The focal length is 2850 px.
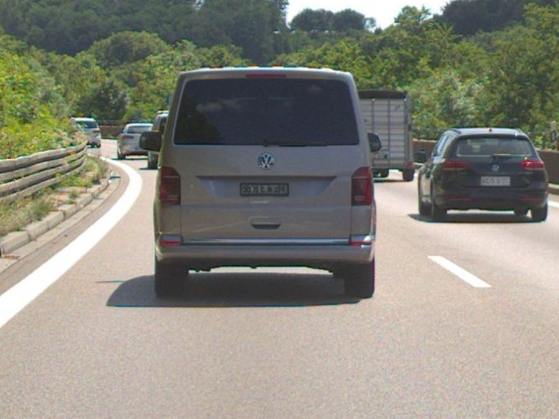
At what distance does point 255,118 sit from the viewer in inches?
899

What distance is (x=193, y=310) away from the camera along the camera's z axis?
2233 cm

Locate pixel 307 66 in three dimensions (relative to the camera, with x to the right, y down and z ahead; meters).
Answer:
(0.23, -1.14, 22.87)

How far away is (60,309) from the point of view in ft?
72.9

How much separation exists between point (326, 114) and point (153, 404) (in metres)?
8.12

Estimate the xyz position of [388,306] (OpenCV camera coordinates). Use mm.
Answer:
(868, 764, 22650)

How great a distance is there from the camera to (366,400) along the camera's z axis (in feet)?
49.9

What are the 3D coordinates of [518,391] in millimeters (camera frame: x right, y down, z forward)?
(1330, 1003, 15860)

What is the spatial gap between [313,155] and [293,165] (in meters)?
0.22

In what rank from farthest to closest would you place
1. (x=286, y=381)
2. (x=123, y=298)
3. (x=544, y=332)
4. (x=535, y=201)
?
1. (x=535, y=201)
2. (x=123, y=298)
3. (x=544, y=332)
4. (x=286, y=381)

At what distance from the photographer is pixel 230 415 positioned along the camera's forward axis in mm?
14713

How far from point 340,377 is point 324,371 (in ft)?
0.74

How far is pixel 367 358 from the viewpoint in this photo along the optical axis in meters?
17.9

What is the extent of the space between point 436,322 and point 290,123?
2564 millimetres

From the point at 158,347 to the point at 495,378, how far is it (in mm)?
2908

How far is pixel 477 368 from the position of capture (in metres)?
17.3

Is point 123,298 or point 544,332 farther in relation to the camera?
point 123,298

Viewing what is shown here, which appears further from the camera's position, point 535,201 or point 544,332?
point 535,201

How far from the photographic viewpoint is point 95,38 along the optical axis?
38.2 metres

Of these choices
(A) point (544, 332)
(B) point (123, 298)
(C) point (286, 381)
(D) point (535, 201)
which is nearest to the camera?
(C) point (286, 381)

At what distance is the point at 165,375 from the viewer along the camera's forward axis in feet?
54.4

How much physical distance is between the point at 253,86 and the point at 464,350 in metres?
4.92
